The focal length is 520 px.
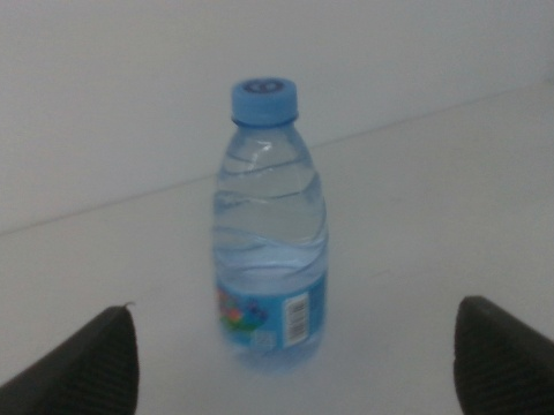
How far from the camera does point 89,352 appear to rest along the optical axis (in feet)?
0.309

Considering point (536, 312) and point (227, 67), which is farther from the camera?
point (227, 67)

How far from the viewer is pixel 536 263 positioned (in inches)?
15.11

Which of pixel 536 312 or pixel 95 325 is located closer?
pixel 95 325

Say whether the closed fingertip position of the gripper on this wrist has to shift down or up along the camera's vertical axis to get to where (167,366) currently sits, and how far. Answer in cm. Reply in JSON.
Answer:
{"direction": "down", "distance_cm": 6.4}

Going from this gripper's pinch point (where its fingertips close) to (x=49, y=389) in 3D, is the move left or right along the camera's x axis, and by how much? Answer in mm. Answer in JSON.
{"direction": "left", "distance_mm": 39}

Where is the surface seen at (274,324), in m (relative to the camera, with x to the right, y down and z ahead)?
(-0.002, 0.063, 0.279)

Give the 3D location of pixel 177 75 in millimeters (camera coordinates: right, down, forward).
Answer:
(-90, -119, 470)

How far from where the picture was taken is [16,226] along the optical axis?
1.512ft

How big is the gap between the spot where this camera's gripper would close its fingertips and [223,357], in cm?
21.2

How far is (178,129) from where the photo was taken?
19.51 inches

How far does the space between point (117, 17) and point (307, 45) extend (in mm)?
185

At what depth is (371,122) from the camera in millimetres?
606

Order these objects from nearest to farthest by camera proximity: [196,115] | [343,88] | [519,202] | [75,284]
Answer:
[75,284], [519,202], [196,115], [343,88]

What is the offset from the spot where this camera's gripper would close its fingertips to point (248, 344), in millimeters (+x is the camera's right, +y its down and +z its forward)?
(-19, 44, 167)

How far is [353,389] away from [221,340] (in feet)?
0.289

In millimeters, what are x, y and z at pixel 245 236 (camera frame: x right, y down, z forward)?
(-16, 15, 260)

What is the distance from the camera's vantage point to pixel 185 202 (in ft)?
1.586

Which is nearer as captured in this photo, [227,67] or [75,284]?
[75,284]

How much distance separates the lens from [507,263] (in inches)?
15.18

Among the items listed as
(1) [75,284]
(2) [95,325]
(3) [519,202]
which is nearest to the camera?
(2) [95,325]

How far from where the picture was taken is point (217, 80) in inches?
19.34

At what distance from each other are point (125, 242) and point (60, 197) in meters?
0.091

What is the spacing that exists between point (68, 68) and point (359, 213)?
0.269 meters

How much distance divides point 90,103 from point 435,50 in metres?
0.384

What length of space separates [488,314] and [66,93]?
0.408 metres

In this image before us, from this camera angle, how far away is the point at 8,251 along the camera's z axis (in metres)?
0.421
